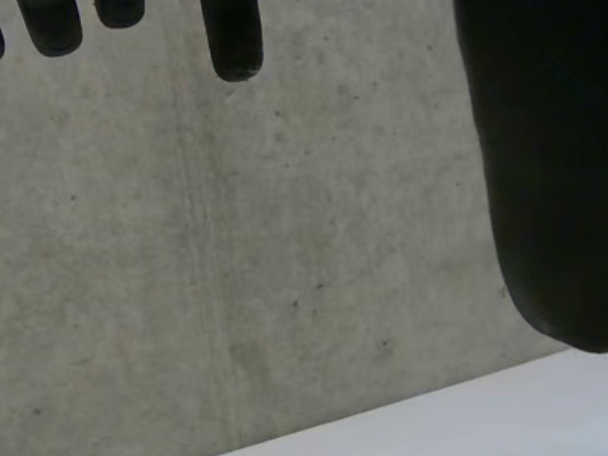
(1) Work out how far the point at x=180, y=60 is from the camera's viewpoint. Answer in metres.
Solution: About 0.66 metres.
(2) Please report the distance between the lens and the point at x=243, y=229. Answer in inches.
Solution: Estimated at 27 inches.
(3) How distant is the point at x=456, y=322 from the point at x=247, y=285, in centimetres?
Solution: Roughly 30 centimetres.
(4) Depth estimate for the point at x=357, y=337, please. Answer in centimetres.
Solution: About 77 centimetres from the camera.
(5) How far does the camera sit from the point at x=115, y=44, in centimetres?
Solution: Roughly 63 centimetres.
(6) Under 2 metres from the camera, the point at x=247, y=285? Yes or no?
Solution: yes
